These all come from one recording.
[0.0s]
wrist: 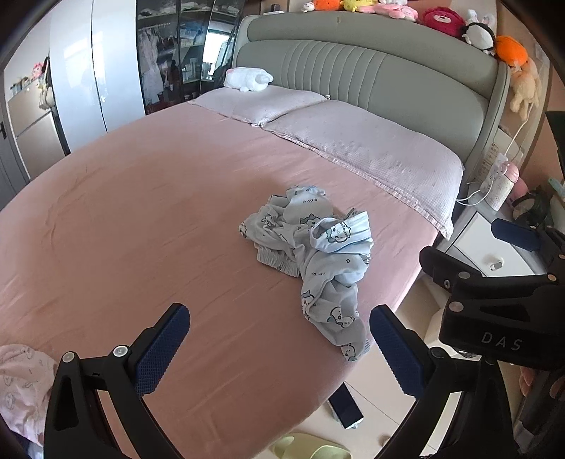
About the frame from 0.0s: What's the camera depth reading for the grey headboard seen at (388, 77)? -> Its depth is about 58.5 centimeters.
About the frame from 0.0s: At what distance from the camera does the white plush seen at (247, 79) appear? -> Somewhere near 90.8 centimeters.
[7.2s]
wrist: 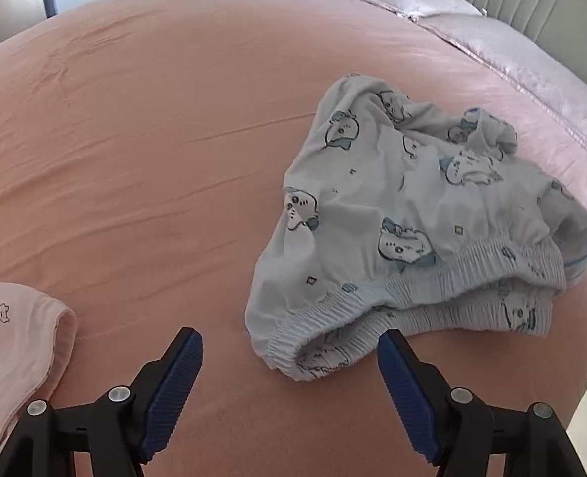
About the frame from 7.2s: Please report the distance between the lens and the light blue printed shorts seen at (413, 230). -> 14.7 centimeters, roughly.
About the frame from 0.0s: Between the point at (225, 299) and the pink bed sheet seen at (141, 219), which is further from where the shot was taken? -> The pink bed sheet seen at (141, 219).
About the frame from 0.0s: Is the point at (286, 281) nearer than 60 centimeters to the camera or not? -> yes
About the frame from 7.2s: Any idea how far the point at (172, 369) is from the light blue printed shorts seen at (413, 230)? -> Around 12.5 centimeters, point to point.
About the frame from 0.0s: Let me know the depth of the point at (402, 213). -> The camera is 42.9 centimeters from the point at (402, 213).
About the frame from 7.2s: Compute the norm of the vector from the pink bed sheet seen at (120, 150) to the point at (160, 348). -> Roughly 16.8 centimeters in a straight line.
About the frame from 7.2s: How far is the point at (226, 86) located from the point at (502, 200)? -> That's roughly 26.7 centimeters.
